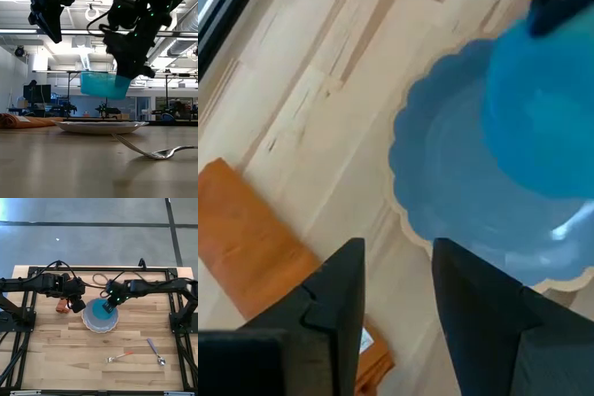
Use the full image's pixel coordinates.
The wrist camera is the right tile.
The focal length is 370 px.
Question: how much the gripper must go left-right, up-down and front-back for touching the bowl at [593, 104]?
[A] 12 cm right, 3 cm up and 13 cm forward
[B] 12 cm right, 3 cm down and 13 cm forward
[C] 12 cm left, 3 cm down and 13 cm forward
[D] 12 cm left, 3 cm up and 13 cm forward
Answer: [A]

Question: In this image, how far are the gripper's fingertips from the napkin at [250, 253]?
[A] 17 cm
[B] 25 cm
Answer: [B]

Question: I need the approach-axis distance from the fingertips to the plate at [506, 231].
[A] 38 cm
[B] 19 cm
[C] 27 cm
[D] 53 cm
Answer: [B]

